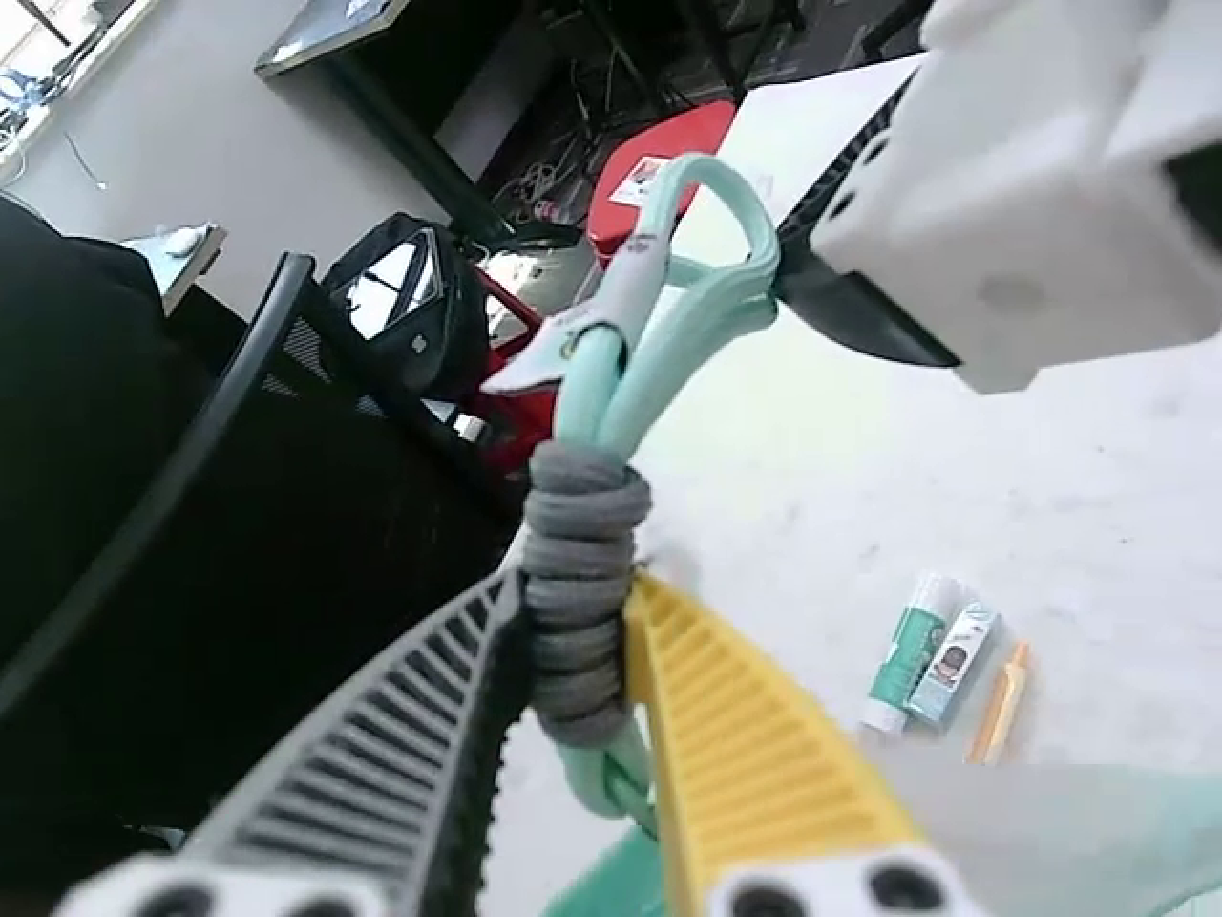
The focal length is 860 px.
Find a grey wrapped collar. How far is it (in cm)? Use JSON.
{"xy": [579, 556], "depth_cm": 12.2}
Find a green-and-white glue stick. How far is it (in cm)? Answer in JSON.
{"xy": [909, 652], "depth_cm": 40.1}
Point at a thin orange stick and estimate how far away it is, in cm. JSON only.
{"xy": [1001, 703], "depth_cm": 38.4}
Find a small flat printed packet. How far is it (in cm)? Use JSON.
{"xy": [949, 663], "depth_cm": 39.0}
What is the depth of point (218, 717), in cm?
70.0
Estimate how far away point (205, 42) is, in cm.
207.3
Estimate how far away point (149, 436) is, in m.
0.727
